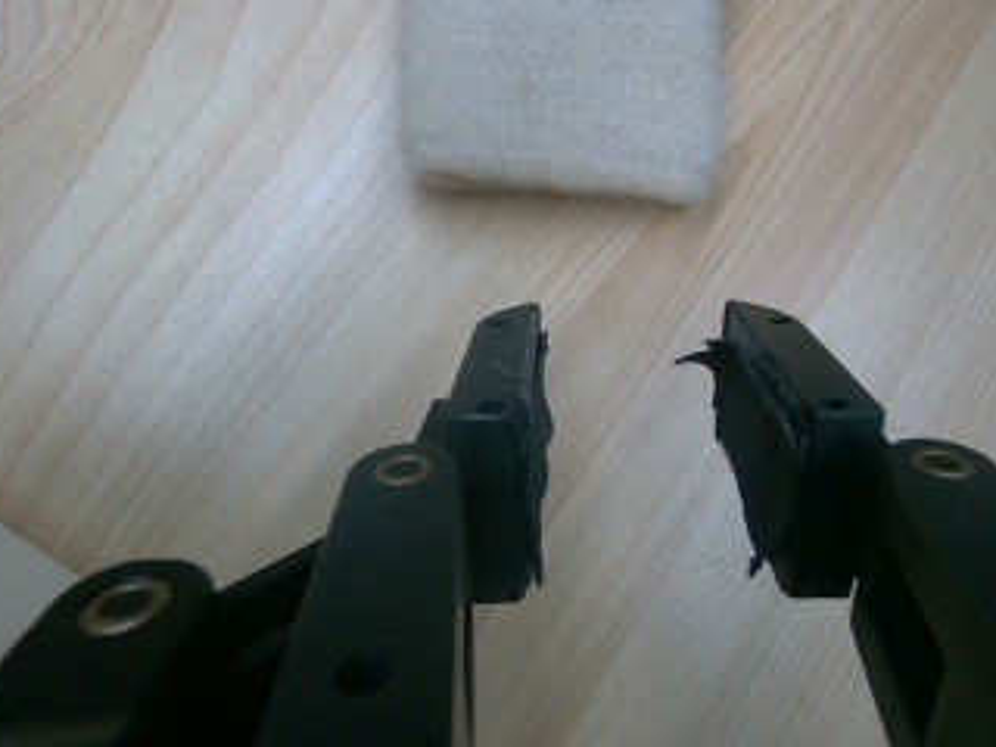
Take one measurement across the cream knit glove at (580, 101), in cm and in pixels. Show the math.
True size ~ 7.3 cm
Edges: (403, 101), (720, 101)
Size in the image = 720 - 403 = 317 px
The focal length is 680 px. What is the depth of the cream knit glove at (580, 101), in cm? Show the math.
Depth = focal length * true size / size in the image = 680 * 7.3 / 317 = 15.7 cm
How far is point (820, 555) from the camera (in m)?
0.083
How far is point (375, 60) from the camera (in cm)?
16.6
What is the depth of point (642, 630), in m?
0.148
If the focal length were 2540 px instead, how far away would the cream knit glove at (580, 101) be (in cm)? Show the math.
Depth = focal length * true size / size in the image = 2540 * 7.3 / 317 = 58.5 cm
